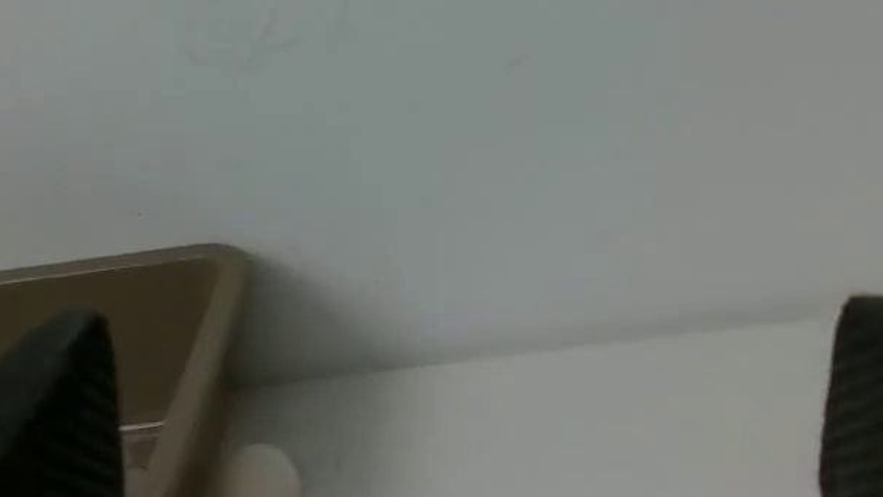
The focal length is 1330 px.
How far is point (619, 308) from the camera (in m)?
0.73
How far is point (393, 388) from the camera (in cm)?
72.7
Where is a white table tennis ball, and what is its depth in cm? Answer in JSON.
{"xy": [256, 491], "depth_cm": 62.2}
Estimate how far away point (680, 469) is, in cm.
62.3
